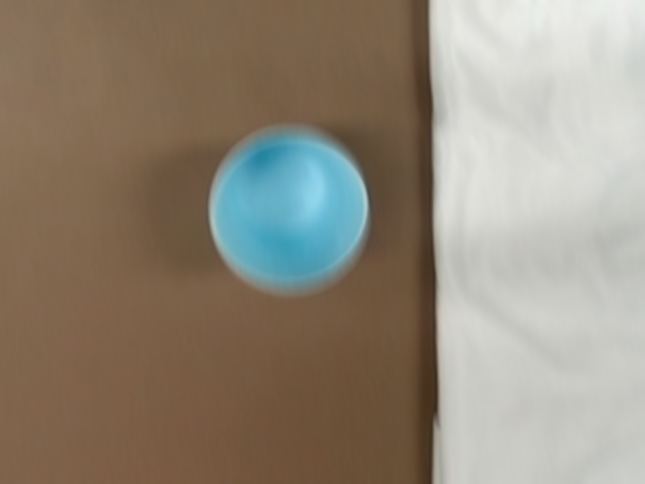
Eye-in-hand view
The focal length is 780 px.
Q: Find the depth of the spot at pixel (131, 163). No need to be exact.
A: 45 centimetres
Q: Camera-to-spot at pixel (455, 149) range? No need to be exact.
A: 46 centimetres
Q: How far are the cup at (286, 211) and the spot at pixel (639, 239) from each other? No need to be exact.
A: 21 centimetres
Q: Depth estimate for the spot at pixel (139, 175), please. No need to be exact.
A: 45 centimetres
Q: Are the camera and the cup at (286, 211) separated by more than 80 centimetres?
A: no
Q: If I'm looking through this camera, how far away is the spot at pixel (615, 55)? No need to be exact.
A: 46 centimetres
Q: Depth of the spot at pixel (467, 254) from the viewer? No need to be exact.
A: 47 centimetres
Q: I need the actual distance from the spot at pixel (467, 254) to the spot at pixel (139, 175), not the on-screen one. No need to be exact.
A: 20 centimetres
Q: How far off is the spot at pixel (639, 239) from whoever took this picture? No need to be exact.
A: 48 centimetres
